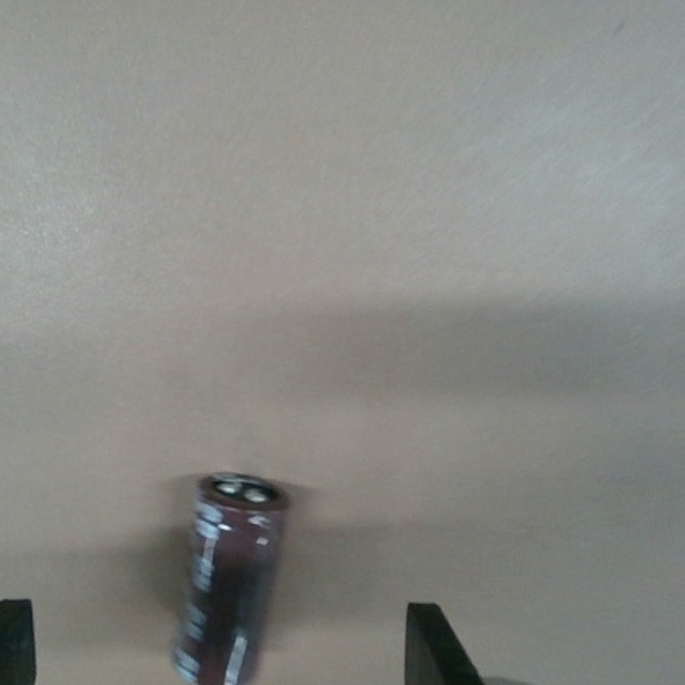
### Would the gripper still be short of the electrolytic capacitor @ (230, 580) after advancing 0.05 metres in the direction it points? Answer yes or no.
No.

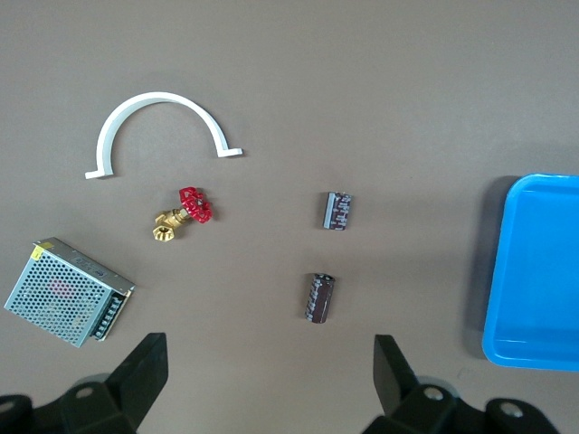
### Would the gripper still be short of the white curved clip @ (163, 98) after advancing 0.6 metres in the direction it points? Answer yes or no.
No.

